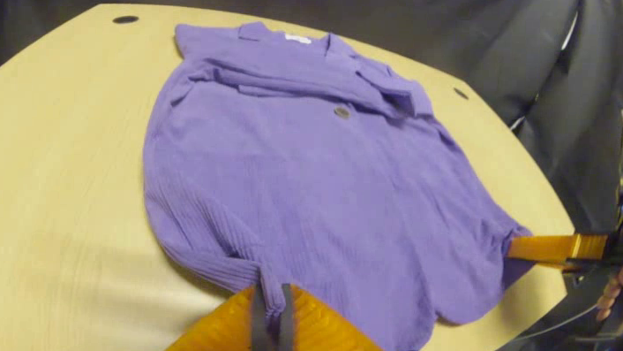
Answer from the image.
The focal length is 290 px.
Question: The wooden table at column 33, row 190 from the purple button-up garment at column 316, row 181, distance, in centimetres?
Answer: 28.0

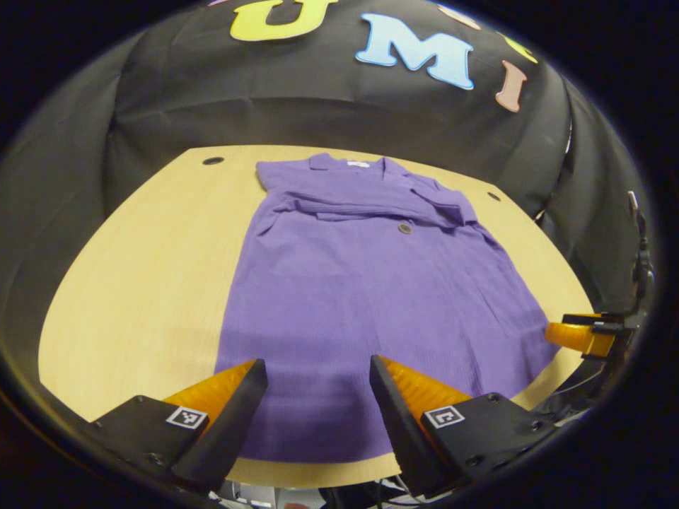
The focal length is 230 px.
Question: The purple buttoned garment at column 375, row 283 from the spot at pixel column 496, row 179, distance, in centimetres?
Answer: 84.8

